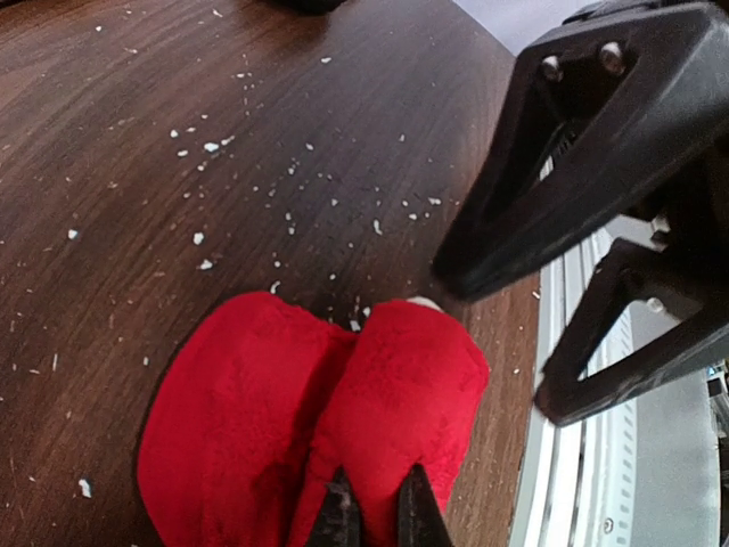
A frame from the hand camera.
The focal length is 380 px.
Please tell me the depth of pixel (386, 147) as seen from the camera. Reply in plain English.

Relative to the camera, pixel (386, 147) sits at a depth of 18.8 centimeters.

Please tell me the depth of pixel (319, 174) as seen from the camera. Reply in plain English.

Relative to the camera, pixel (319, 174) sits at a depth of 15.4 centimeters.

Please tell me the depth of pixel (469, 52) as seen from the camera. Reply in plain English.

Relative to the camera, pixel (469, 52) sits at a depth of 33.6 centimeters.

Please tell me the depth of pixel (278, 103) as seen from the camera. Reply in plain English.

Relative to the camera, pixel (278, 103) sits at a depth of 15.8 centimeters.

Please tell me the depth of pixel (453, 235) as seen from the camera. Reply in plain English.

Relative to the camera, pixel (453, 235) sits at a depth of 8.0 centimeters.

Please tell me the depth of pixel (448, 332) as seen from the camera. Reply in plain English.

Relative to the camera, pixel (448, 332) sits at a depth of 10.1 centimeters.

